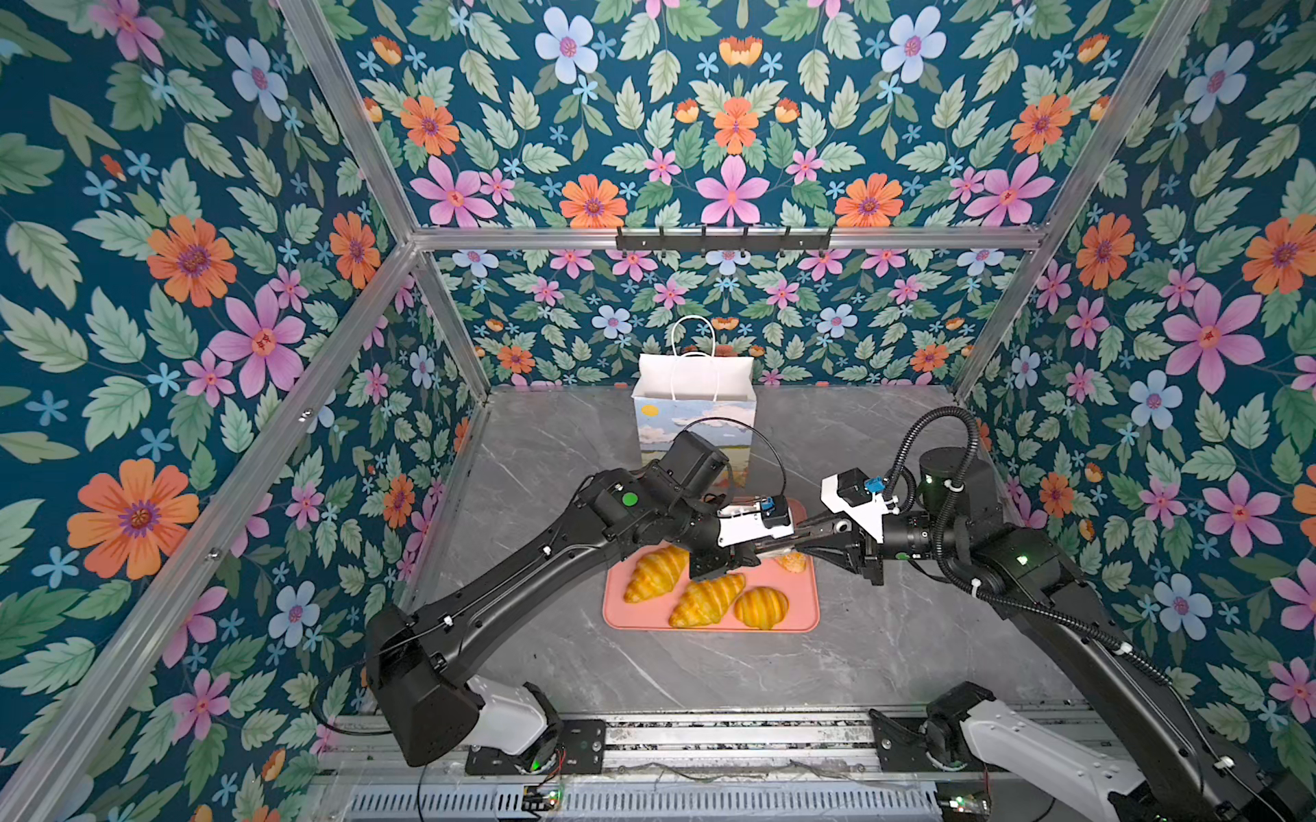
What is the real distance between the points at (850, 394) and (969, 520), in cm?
75.6
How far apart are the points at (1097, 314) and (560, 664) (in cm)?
108.4
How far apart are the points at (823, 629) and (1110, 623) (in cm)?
47.9
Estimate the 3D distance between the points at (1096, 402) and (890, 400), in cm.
41.3
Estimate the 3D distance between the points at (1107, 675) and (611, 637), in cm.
68.2
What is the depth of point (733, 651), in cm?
85.5
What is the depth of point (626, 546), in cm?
51.4
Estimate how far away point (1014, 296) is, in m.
1.028
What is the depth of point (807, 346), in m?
1.178
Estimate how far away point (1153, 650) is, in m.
0.765
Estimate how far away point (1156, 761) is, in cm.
41.0
